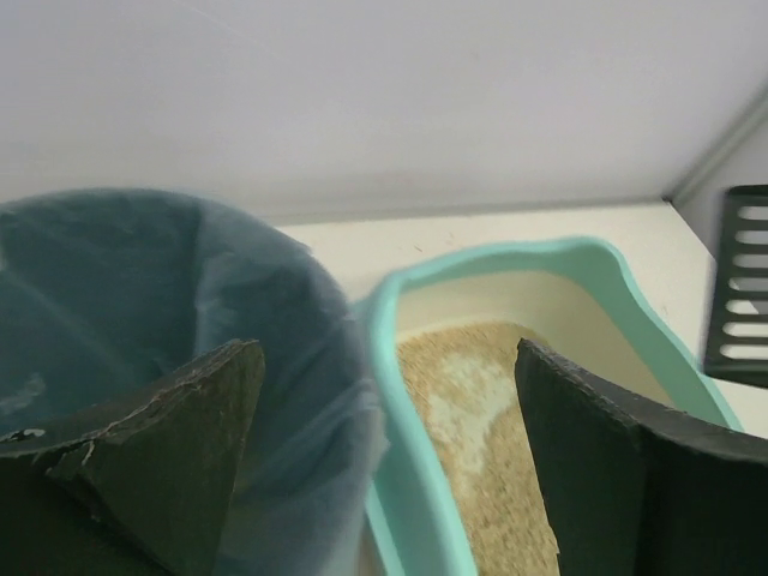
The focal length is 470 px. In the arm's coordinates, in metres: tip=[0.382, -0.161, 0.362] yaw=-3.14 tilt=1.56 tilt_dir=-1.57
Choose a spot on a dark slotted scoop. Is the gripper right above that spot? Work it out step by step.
Dark slotted scoop: pixel (737, 335)
Spot straight below the gripper: (351, 433)
Error right in the image ~ 0.177 m
Error up in the image ~ 0.048 m
Image right, in the arm's axes = (cos(yaw), sin(yaw)) = (cos(-3.14), sin(-3.14)) = (-1.000, -0.002)
Image up, in the arm's axes = (-sin(yaw), cos(yaw)) = (0.002, -1.000)
Move = error right * image right + error up * image up = 0.177 * (-1.000, -0.002) + 0.048 * (0.002, -1.000) = (-0.177, -0.048) m
Goal = tip + move = (0.382, -0.161) + (-0.177, -0.048) = (0.205, -0.209) m
Distance to move = sqrt((-0.177)**2 + (-0.048)**2) = 0.183 m
Lined up (within 0.02 m)? 0.183 >= 0.02, so no
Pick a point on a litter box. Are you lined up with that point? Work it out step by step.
Litter box: pixel (569, 288)
Spot straight below the gripper: (351, 433)
Error right in the image ~ 0.255 m
Error up in the image ~ 0.258 m
Image right, in the arm's axes = (cos(yaw), sin(yaw)) = (cos(-3.14), sin(-3.14)) = (-1.000, -0.002)
Image up, in the arm's axes = (-sin(yaw), cos(yaw)) = (0.002, -1.000)
Move = error right * image right + error up * image up = 0.255 * (-1.000, -0.002) + 0.258 * (0.002, -1.000) = (-0.254, -0.259) m
Goal = tip + move = (0.382, -0.161) + (-0.254, -0.259) = (0.128, -0.420) m
Distance to move = sqrt((-0.254)**2 + (-0.259)**2) = 0.363 m
Lined up (within 0.02 m)? 0.363 >= 0.02, so no
